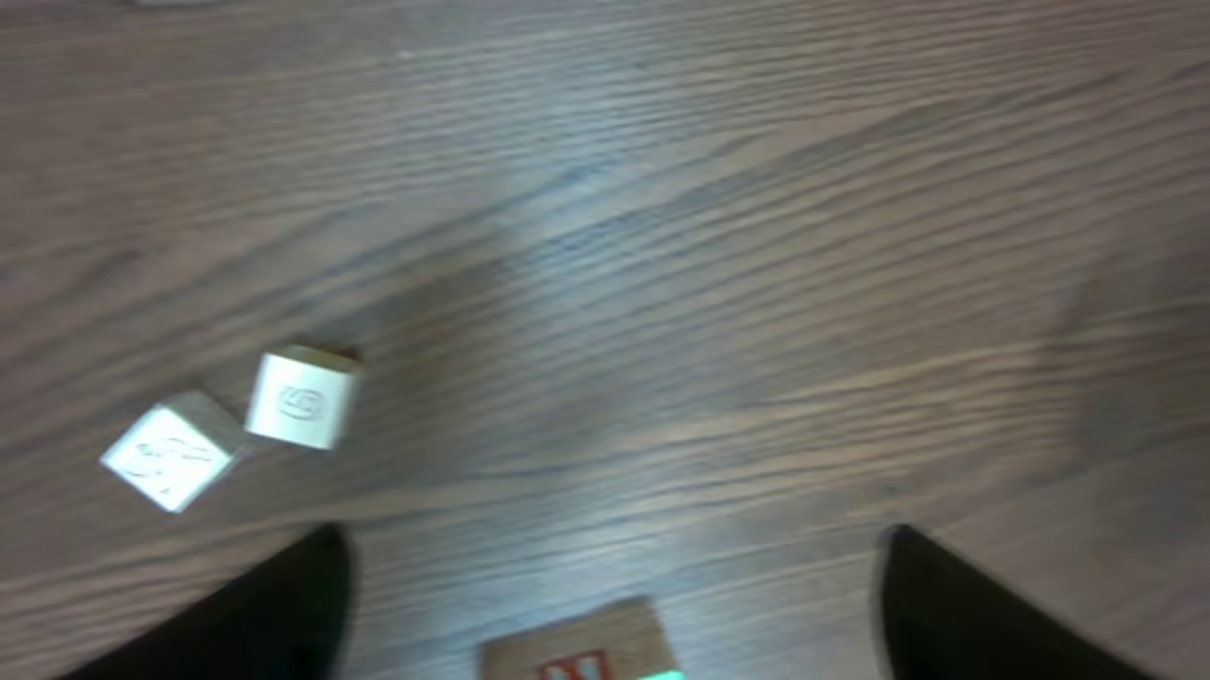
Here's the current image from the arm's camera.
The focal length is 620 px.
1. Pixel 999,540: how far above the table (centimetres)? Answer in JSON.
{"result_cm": 0.0}
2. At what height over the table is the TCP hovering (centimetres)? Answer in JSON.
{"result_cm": 17.7}
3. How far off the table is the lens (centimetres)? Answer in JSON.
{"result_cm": 26.6}
